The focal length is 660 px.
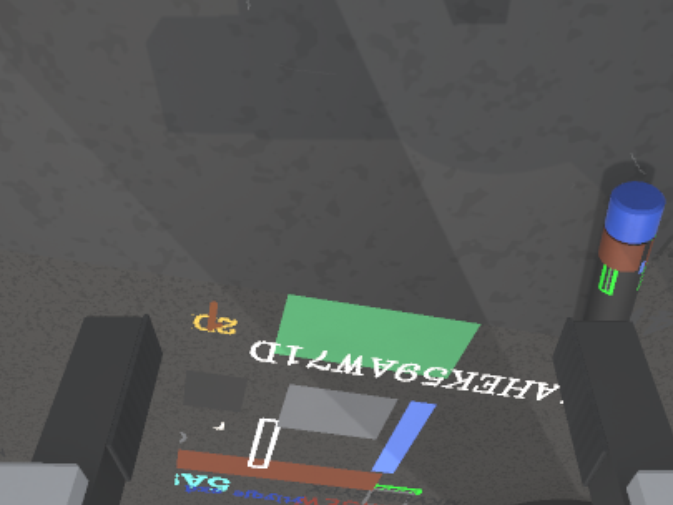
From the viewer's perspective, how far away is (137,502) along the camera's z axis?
362mm

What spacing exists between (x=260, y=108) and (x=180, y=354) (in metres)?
0.122

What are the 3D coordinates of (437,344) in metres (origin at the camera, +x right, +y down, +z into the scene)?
(0.039, 0.036, 0.252)

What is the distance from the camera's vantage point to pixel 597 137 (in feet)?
0.594

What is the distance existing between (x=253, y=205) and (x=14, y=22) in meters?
0.079

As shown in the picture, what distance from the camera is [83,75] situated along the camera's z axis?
172mm

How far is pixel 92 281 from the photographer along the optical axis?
0.230 m

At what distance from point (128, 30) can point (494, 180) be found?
0.353ft

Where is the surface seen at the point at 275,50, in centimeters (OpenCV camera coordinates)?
(-1.5, -5.1, 16.5)

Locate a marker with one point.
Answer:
(623, 250)

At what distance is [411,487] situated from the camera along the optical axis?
34.2cm

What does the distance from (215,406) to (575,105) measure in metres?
0.195

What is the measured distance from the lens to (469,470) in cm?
32.7

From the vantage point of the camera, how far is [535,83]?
0.557 ft

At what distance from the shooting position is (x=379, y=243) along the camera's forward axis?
21.3 cm
